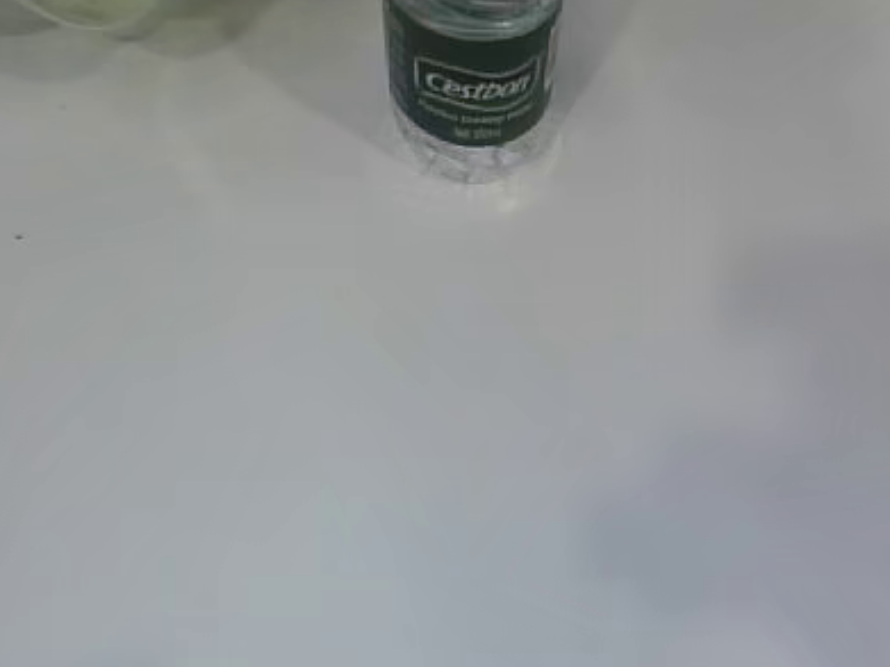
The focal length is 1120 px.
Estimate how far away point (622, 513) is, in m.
0.390
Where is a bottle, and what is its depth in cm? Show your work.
Position in the image: (472, 55)
Endpoints: (390, 87), (551, 87)
Span in the image = 551 − 390 = 161 px
Actual span ≈ 5.6 cm
Depth = focal length × actual span / span in the image = 1120 × 5.6 / 161 = 39.0 cm
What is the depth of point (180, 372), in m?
0.388
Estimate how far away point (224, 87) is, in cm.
42.8
